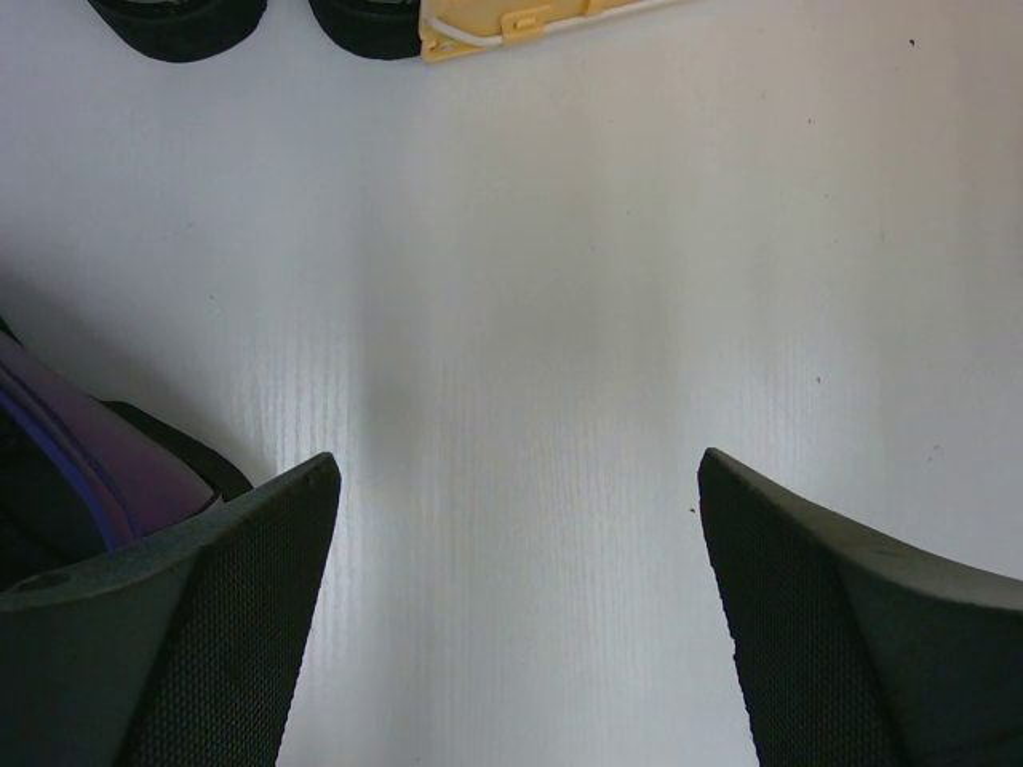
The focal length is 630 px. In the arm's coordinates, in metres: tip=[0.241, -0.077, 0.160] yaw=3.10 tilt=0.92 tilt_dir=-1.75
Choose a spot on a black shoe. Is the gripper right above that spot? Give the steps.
Black shoe: pixel (168, 31)
Where the gripper would land: (457, 435)
Error right in the image ≈ -0.121 m
Error up in the image ≈ 0.166 m
Image right, in the arm's axes = (cos(yaw), sin(yaw)) = (cos(3.10), sin(3.10)) = (-0.999, 0.042)
Image up, in the arm's axes = (-sin(yaw), cos(yaw)) = (-0.042, -0.999)
Move = error right × image right + error up × image up = -0.121 × (-0.999, 0.042) + 0.166 × (-0.042, -0.999) = (0.114, -0.171) m
Goal = tip + move = (0.241, -0.077) + (0.114, -0.171) = (0.355, -0.248) m
Distance to move = √(0.114² + (-0.171)²) = 0.206 m
Lined up (within 0.02 m)? 0.206 ≥ 0.02, so no
